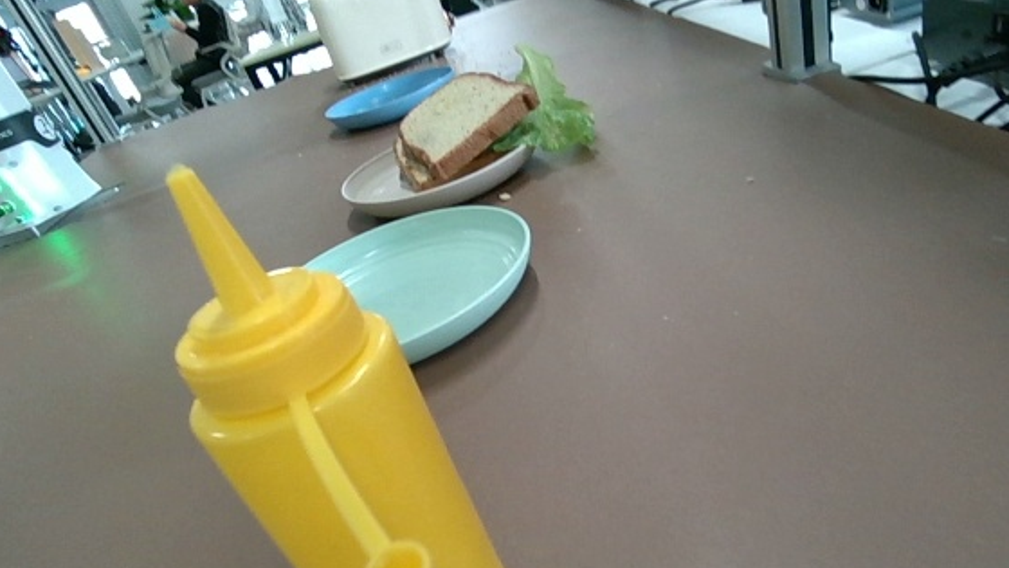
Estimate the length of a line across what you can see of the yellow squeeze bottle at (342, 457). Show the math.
True size ~ 4.4 cm
Edge pixels: (258, 520), (422, 399)
Size in pixels = sqrt((422 - 258)**2 + (520 - 399)**2) = 204 px
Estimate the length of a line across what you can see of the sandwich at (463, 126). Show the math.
True size ~ 14.0 cm
Edge pixels: (402, 174), (521, 83)
Size in pixels = sqrt((521 - 402)**2 + (174 - 83)**2) = 150 px
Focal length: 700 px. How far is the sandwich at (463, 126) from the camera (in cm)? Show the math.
Distance from the camera = focal length * true size / size in pixels = 700 * 14.0 / 150 = 65.3 cm
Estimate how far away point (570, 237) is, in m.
0.496
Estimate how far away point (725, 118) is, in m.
0.604
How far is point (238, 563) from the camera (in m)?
0.313
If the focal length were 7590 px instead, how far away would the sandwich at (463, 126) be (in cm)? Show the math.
Distance from the camera = focal length * true size / size in pixels = 7590 * 14.0 / 150 = 708.4 cm
